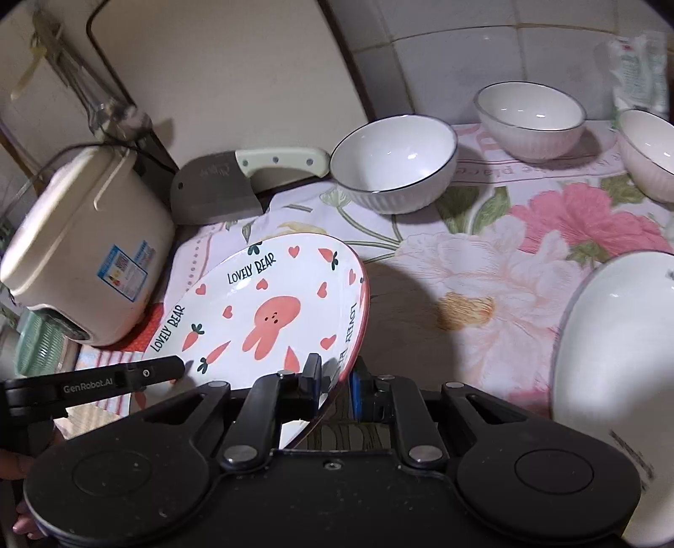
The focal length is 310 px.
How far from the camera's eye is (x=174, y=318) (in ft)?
0.766

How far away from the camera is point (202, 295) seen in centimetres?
24.6

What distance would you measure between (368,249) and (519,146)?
0.589 feet

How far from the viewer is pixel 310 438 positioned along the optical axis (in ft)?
0.703

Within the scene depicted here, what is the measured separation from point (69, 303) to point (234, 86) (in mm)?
315

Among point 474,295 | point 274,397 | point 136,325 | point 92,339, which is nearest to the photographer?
point 274,397

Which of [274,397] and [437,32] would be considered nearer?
[274,397]

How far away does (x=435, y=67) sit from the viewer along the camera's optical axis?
27.3 cm

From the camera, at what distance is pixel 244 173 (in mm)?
345

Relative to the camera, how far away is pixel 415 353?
21.8 centimetres

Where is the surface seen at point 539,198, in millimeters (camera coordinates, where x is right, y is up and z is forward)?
(192, 87, 236)

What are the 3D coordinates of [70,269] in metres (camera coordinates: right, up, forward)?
(-0.296, 0.026, 0.264)

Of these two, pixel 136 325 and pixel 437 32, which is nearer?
pixel 437 32

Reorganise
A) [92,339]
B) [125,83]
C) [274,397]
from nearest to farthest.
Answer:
[274,397], [125,83], [92,339]

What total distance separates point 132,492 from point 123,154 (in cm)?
43.2

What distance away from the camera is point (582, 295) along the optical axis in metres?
0.152

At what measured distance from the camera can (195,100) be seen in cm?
29.3

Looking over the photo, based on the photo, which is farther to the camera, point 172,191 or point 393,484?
point 172,191

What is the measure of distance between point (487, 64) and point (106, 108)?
1.520 ft

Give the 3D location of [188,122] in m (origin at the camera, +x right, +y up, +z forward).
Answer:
(-0.176, 0.210, 0.317)

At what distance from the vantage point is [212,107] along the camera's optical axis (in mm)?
300

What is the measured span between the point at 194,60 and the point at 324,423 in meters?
0.381

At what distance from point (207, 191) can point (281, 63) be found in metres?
0.195
